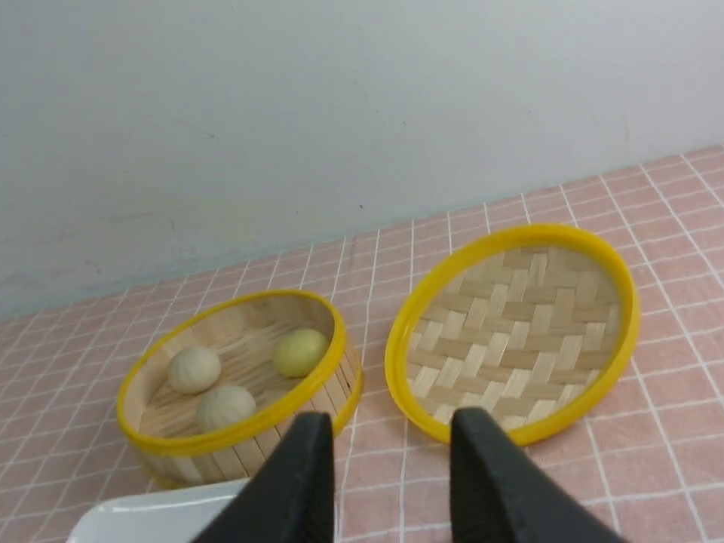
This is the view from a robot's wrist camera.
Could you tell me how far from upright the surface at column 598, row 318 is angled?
59°

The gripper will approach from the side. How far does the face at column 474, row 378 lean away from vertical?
79°

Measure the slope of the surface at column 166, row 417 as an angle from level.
4°

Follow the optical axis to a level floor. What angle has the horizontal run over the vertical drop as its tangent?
63°

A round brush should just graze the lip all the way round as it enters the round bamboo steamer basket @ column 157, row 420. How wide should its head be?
220 mm

